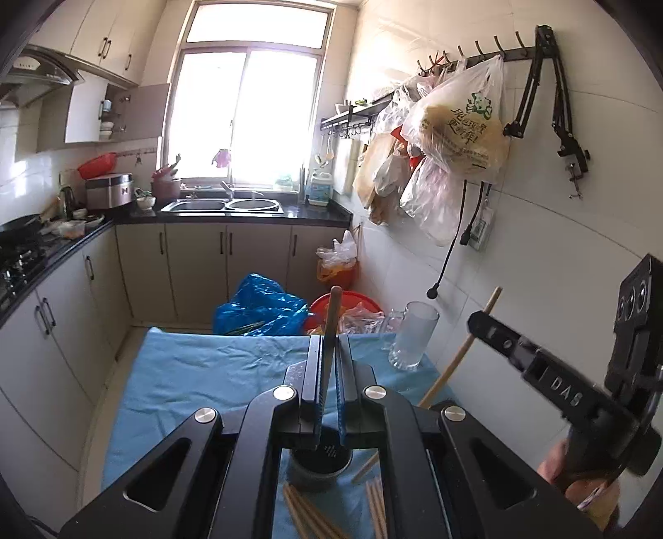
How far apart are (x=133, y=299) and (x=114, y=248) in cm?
37.9

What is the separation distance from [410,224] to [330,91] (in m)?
1.376

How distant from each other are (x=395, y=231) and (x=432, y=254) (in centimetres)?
25.9

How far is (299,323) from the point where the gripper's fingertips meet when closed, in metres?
0.685

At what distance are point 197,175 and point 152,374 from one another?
1.717 meters

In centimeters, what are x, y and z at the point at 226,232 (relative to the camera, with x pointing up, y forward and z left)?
(24.1, 131.7, 56.7)

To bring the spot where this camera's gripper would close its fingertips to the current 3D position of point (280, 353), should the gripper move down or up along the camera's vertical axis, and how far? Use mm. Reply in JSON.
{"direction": "down", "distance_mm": 141}

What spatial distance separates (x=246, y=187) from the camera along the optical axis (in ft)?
5.819

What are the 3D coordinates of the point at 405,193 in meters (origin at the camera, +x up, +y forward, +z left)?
(0.239, 0.691, -0.222)

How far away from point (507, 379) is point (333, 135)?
1.730 meters

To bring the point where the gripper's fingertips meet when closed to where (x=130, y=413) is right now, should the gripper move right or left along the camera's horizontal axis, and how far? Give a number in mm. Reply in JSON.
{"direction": "left", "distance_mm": 362}

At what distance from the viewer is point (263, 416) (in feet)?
0.220

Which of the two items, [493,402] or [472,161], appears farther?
[493,402]

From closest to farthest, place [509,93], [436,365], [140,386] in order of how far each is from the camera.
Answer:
[140,386] → [509,93] → [436,365]

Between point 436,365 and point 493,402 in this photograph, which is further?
point 436,365

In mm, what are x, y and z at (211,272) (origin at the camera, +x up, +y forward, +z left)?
(22, 1386, 689)

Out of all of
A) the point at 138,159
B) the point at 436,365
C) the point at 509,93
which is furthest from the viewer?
the point at 138,159

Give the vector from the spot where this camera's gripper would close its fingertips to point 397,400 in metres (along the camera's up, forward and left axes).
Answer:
(-0.005, -0.057, -0.022)

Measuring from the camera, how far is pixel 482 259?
592 millimetres

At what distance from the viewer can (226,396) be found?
417 millimetres

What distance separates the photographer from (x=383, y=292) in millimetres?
1112

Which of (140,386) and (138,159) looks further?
(138,159)

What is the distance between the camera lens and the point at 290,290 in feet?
5.170

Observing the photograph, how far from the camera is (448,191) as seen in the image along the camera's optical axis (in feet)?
2.132

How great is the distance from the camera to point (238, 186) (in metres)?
1.767

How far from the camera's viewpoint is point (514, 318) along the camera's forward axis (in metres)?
0.487

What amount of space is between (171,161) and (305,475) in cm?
204.0
